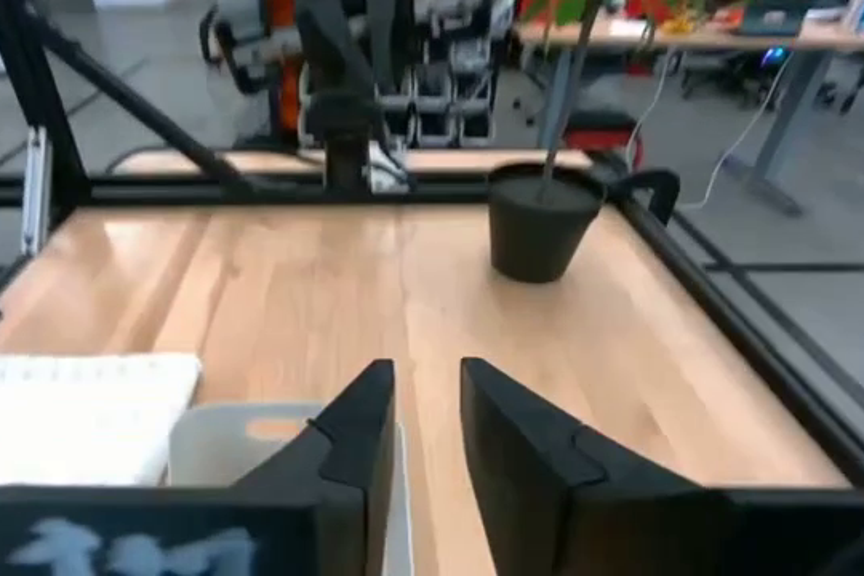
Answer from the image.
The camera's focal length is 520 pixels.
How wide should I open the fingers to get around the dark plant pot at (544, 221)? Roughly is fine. 10 cm
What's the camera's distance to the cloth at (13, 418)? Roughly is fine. 39 cm
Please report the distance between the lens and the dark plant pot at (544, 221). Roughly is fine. 50 cm
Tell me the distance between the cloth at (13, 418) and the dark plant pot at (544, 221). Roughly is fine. 48 cm
